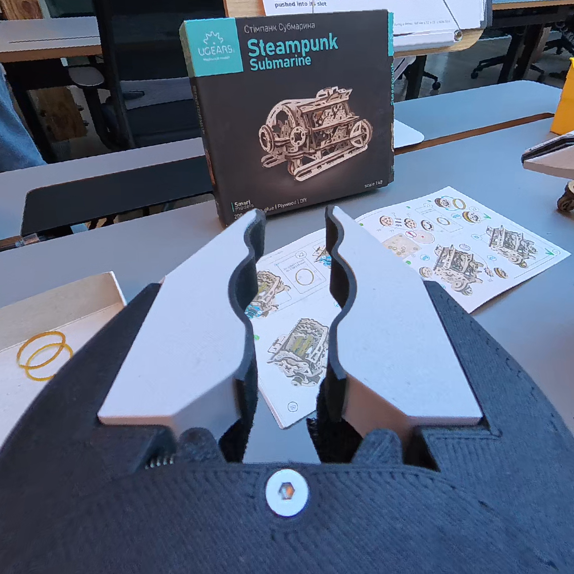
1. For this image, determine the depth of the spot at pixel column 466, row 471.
Around 0.059 meters.
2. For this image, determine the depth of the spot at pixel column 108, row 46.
Around 0.982 meters.
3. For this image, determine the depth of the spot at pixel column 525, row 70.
Around 2.721 meters.
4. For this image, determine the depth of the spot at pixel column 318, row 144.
Around 0.336 meters.
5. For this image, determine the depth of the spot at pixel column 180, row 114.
Around 1.231 meters.
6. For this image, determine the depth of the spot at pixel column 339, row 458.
Around 0.209 meters.
